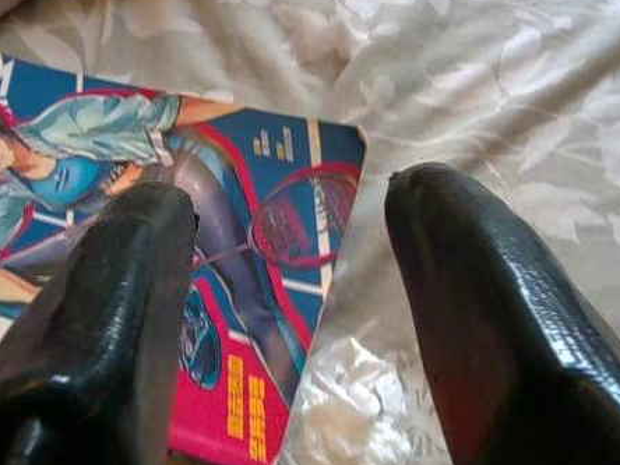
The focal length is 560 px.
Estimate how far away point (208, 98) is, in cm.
27.9
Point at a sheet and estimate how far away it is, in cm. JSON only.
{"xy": [545, 53], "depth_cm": 29.9}
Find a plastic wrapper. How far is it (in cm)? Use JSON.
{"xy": [347, 450], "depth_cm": 20.6}
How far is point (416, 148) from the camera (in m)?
0.269
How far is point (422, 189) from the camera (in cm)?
9.0
